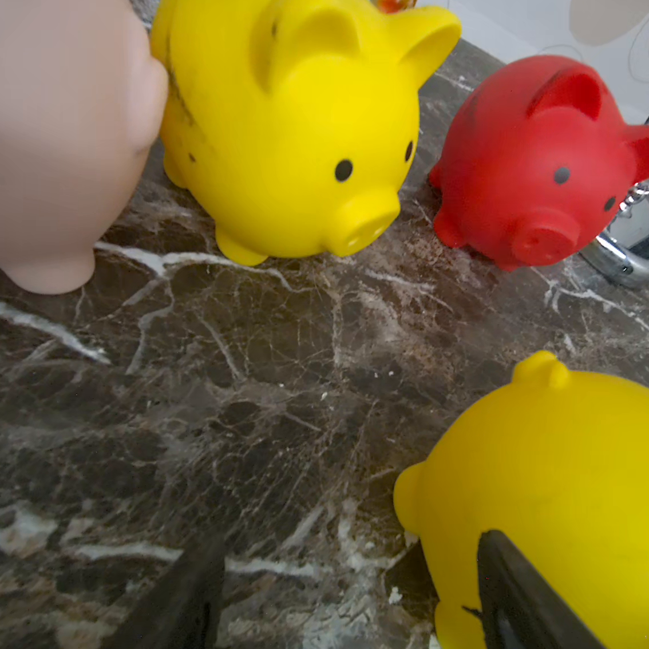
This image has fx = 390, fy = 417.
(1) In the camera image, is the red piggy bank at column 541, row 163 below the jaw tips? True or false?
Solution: False.
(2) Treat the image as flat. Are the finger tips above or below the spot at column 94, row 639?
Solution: Above.
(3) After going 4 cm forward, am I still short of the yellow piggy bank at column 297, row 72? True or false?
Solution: True.
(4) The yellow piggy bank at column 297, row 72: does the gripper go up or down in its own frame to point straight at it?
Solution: up
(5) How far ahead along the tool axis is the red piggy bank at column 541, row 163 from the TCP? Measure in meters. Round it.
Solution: 0.15
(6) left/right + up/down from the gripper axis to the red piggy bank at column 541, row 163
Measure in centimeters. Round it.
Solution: 10 right, 7 up
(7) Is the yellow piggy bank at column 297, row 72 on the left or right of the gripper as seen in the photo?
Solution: left
